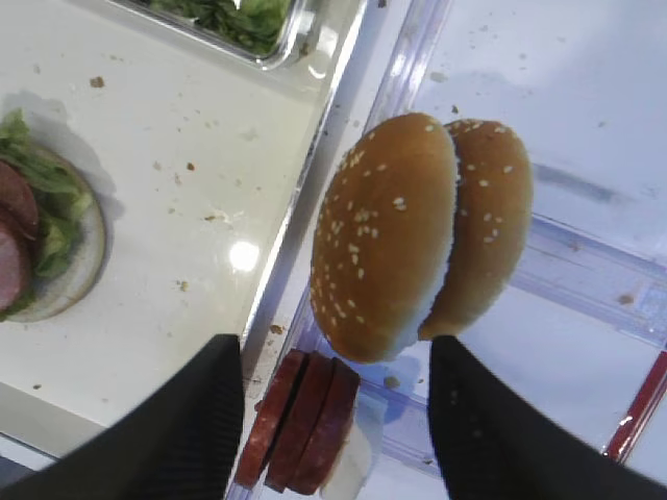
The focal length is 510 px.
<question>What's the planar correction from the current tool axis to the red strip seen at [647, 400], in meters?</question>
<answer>Right: 0.153 m, down: 0.093 m.</answer>
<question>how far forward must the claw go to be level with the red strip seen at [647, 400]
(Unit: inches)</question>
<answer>~4.1 in.</answer>
